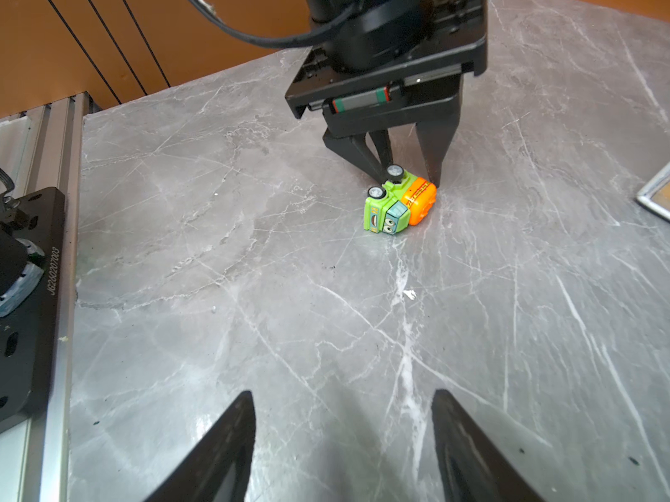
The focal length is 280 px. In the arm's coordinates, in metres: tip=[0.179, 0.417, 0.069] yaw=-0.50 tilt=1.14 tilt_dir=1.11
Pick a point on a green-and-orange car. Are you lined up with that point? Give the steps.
Green-and-orange car: at (395, 204)
Going straight down, the gripper lands at: (351, 428)
Gap right in the image ≈ 0.036 m
Gap up in the image ≈ 0.119 m
Image right, in the arm's axes = (cos(yaw), sin(yaw)) = (cos(-0.50), sin(-0.50)) = (0.878, -0.479)
Image up, in the arm's axes = (-sin(yaw), cos(yaw)) = (0.479, 0.878)
Move = gap right × image right + gap up × image up = 0.036 × (0.878, -0.479) + 0.119 × (0.479, 0.878) = (0.089, 0.087) m
Goal = tip + move = (0.179, 0.417) + (0.089, 0.087) = (0.268, 0.504) m
Distance to move = √(0.089² + 0.087²) = 0.124 m
Lined up (within 0.02 m)? 0.124 ≥ 0.02, so no
